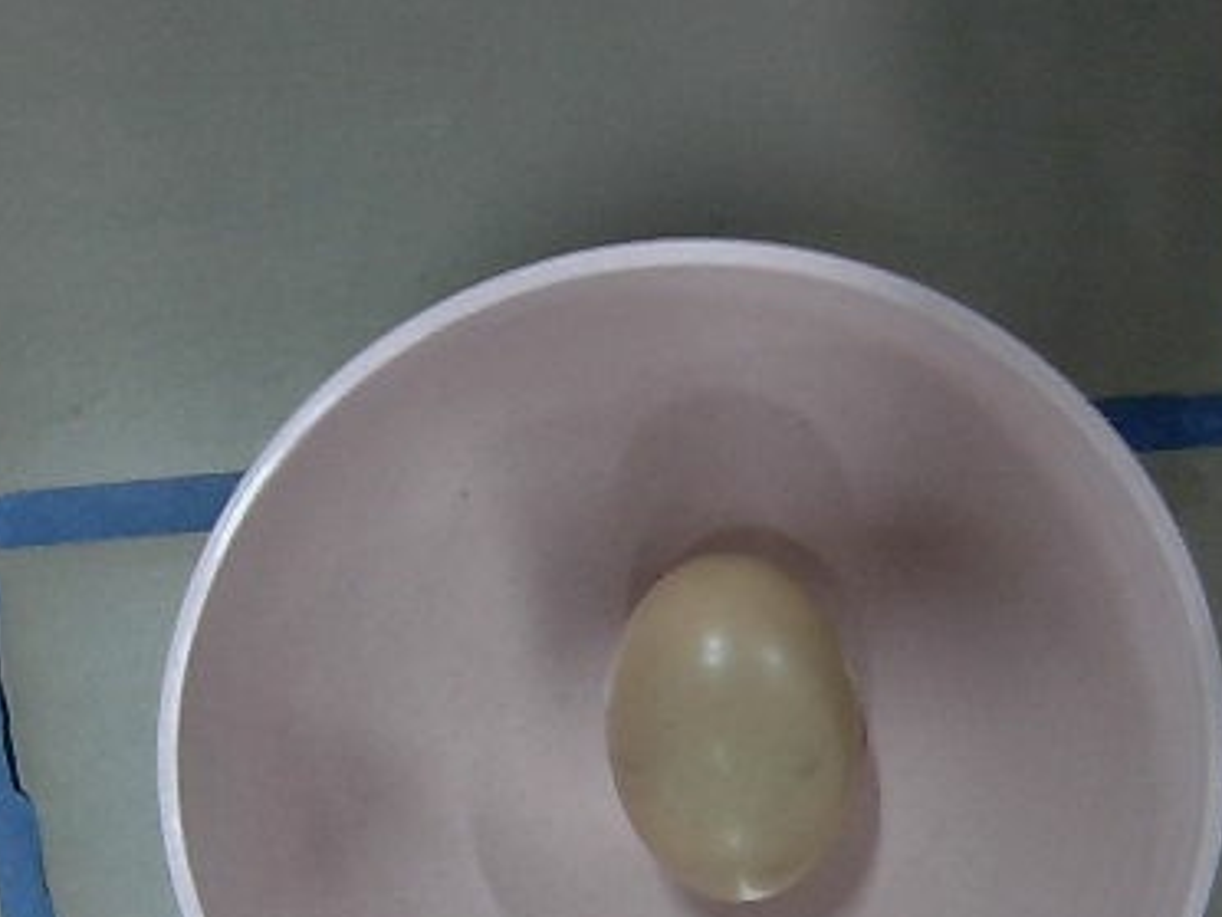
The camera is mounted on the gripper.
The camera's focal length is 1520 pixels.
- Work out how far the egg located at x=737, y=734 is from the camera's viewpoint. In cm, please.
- About 24.2 centimeters from the camera.
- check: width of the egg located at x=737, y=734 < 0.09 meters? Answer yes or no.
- yes
